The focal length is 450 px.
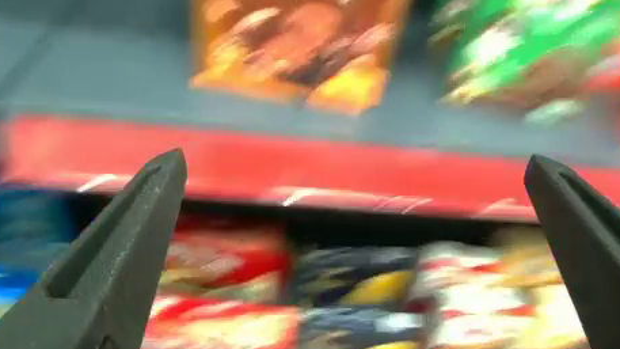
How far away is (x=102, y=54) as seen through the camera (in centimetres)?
35.7

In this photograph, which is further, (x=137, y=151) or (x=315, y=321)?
(x=315, y=321)

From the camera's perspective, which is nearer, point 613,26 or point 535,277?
point 613,26

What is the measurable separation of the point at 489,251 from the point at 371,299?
0.609 feet

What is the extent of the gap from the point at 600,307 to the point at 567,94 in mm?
337

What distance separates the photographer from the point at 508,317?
1.813 feet

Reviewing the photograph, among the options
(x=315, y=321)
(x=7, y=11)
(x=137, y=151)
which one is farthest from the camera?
(x=315, y=321)

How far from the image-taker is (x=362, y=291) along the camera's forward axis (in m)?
0.662

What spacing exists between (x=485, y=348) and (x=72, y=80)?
0.575 metres

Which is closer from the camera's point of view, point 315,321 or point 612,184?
point 612,184

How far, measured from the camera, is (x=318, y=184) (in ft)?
1.065

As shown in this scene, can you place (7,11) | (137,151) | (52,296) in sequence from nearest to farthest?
(52,296) → (137,151) → (7,11)

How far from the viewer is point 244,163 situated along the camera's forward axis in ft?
1.034

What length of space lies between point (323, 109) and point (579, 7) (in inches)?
8.27

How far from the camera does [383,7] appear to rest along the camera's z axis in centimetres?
30.6

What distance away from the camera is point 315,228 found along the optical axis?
2.141 feet

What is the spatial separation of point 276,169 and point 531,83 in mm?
228

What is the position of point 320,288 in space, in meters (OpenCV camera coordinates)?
(0.015, 0.164, 0.648)

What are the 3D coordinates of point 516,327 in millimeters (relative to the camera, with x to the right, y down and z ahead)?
(266, 198, 571)

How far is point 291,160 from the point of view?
0.319 metres

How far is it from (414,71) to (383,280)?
1.135 ft

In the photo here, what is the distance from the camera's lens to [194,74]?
1.167 ft

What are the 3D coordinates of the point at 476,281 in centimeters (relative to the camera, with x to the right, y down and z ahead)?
(22.0, 14.2, 58.8)
